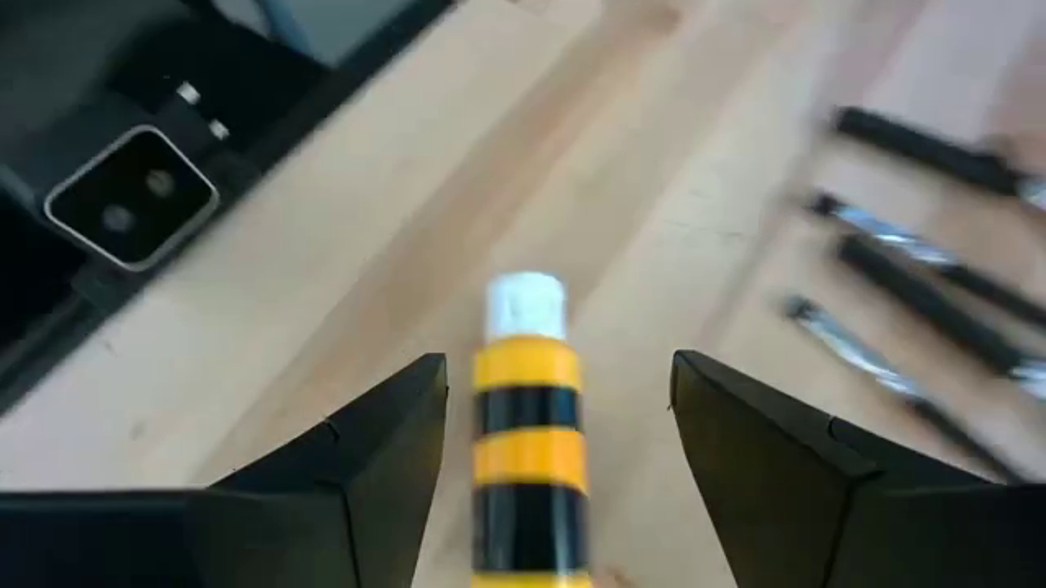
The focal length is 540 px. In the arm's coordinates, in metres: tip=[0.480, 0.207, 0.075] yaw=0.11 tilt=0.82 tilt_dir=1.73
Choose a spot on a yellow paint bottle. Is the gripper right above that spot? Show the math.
Yellow paint bottle: at (528, 449)
Going straight down, the gripper lands at: (564, 429)
Offset right in the picture: about -0.010 m
Offset up in the picture: about -0.006 m
Picture right, in the arm's axes = (cos(yaw), sin(yaw)) = (cos(0.11), sin(0.11)) = (0.994, 0.110)
Picture up, in the arm's axes = (-sin(yaw), cos(yaw)) = (-0.110, 0.994)
Move = offset right * picture right + offset up * picture up = -0.010 * (0.994, 0.110) + (-0.006) * (-0.110, 0.994) = (-0.009, -0.007) m
Target = tip + move = (0.480, 0.207) + (-0.009, -0.007) = (0.471, 0.200) m
Distance to move = sqrt((-0.009)^2 + (-0.007)^2) = 0.011 m
Lined up (within 0.02 m)? 0.011 < 0.02, so yes
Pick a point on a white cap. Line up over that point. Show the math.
White cap: at (528, 293)
Going straight down, the gripper lands at: (564, 429)
Offset right in the picture: about -0.010 m
Offset up in the picture: about 0.042 m
Picture right, in the arm's axes = (cos(yaw), sin(yaw)) = (cos(0.11), sin(0.11)) = (0.994, 0.110)
Picture up, in the arm's axes = (-sin(yaw), cos(yaw)) = (-0.110, 0.994)
Move = offset right * picture right + offset up * picture up = -0.010 * (0.994, 0.110) + 0.042 * (-0.110, 0.994) = (-0.015, 0.041) m
Target = tip + move = (0.480, 0.207) + (-0.015, 0.041) = (0.465, 0.248) m
Distance to move = sqrt((-0.015)^2 + 0.041^2) = 0.044 m
Lined up before the move (within 0.02 m)? 0.044 >= 0.02, so no
